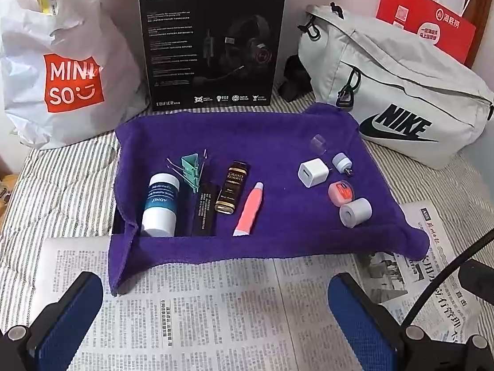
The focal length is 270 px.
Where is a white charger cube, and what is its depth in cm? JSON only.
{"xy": [312, 171], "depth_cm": 32.7}
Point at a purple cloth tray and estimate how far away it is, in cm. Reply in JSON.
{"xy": [297, 222], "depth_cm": 31.1}
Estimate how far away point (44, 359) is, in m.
0.057
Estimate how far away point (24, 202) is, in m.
0.330
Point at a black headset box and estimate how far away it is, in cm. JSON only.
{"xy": [211, 27], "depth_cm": 34.3}
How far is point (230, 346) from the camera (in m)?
0.229
